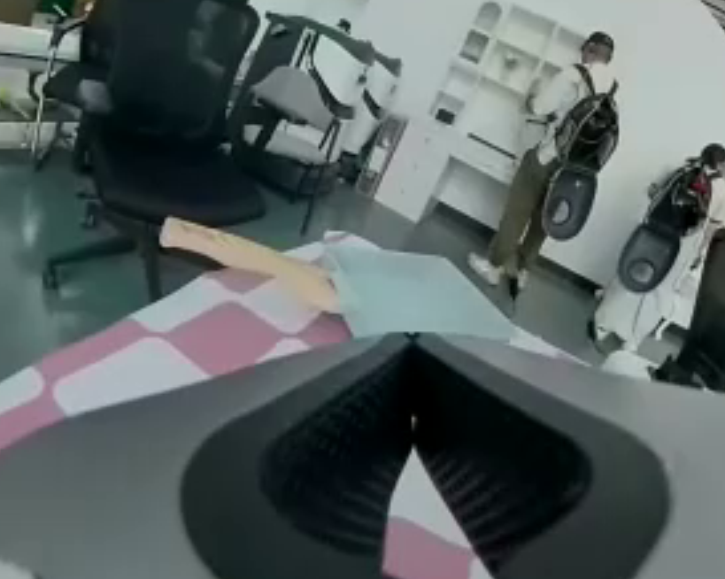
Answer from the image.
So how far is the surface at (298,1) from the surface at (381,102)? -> About 99.5 cm
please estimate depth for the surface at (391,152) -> About 282.0 cm
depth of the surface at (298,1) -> About 230.8 cm
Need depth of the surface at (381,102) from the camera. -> About 284.4 cm
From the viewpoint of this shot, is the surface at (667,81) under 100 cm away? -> No
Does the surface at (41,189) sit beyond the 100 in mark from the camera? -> No
